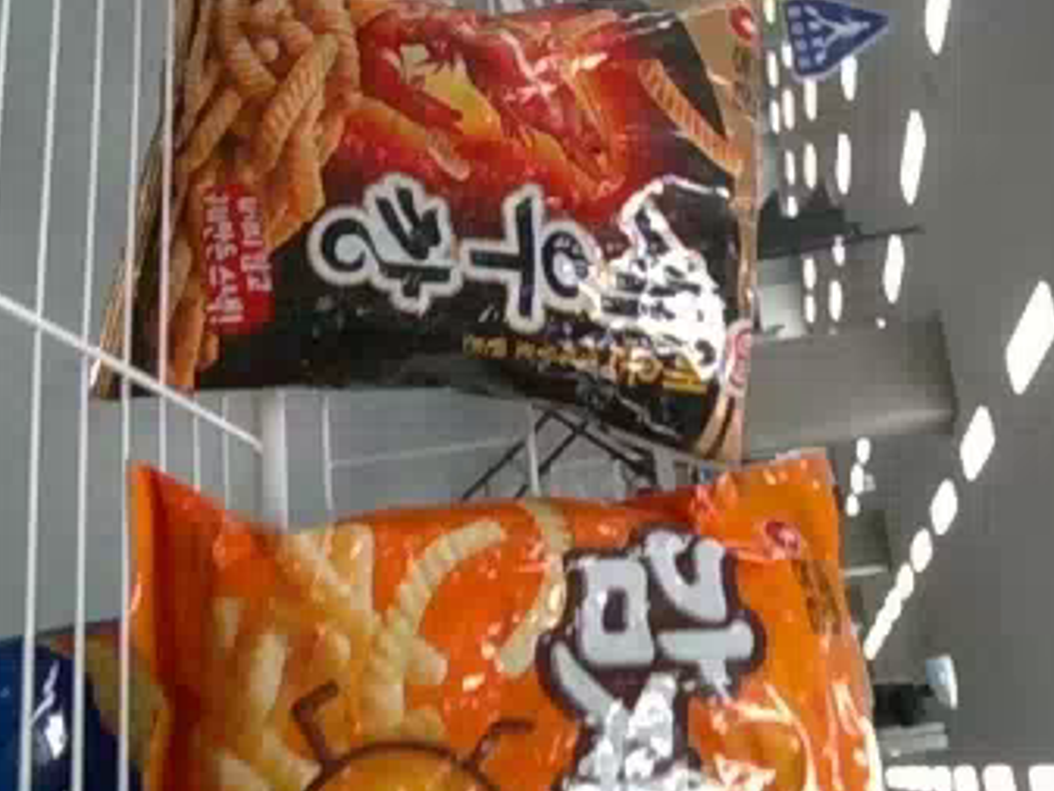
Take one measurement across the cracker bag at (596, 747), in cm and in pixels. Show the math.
True size: about 21.4 cm
Edge pixels: (147, 756), (869, 742)
Size in the image = sqrt((869 - 147)^2 + (756 - 742)^2) = 722 px
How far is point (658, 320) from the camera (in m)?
0.406
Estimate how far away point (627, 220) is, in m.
0.407
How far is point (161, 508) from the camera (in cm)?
35.9
